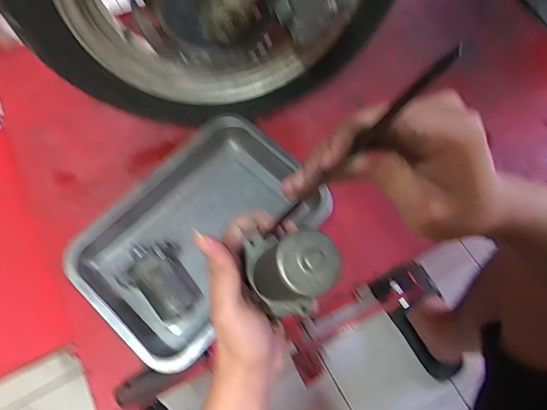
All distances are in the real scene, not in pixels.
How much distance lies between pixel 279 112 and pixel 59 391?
0.65 meters

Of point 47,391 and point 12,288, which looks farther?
point 47,391

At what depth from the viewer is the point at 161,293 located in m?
0.50

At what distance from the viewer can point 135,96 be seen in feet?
1.74

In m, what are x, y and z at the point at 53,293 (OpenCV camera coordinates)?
(-0.287, 0.116, 0.547)

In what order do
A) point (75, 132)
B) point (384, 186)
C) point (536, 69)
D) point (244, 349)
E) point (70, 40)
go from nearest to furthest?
point (384, 186)
point (244, 349)
point (70, 40)
point (75, 132)
point (536, 69)

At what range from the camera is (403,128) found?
0.725 ft

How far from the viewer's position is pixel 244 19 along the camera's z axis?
40.7cm

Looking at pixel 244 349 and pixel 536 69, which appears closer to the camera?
pixel 244 349

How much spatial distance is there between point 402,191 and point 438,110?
0.161 ft

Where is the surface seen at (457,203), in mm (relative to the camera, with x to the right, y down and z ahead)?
(105, -1, 239)

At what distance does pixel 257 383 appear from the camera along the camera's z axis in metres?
0.31

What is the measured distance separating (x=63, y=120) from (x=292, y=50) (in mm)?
358

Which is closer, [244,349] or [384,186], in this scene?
[384,186]

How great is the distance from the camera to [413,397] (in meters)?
0.79

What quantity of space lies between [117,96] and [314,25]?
265 mm

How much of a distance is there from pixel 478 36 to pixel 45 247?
0.76 metres

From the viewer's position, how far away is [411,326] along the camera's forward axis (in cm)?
80.3

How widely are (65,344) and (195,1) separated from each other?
434mm

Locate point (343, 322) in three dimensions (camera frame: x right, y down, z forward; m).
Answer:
(0.137, 0.232, 0.825)

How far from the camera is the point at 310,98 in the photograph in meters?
0.65

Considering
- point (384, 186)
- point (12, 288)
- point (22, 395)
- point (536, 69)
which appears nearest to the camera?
point (384, 186)

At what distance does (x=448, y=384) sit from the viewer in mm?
788
